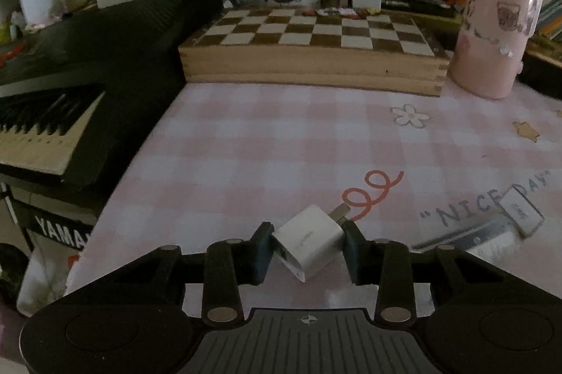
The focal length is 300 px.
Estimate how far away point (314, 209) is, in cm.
14.2
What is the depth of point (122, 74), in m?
0.277
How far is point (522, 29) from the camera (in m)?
0.235
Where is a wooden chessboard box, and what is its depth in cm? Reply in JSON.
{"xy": [309, 50], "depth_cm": 27.7}
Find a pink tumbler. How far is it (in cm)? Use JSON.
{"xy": [496, 34], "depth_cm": 25.0}
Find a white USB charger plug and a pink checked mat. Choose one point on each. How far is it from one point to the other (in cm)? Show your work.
White USB charger plug: at (309, 239), depth: about 12.9 cm
Pink checked mat: at (269, 141), depth: about 24.5 cm
Offset across the image: about 6.0 cm
Depth offset = 24.5 - 12.9 = 11.6 cm
Total distance = sqrt(offset across the image^2 + depth offset^2) = sqrt(6.0^2 + 11.6^2) = 13.1 cm
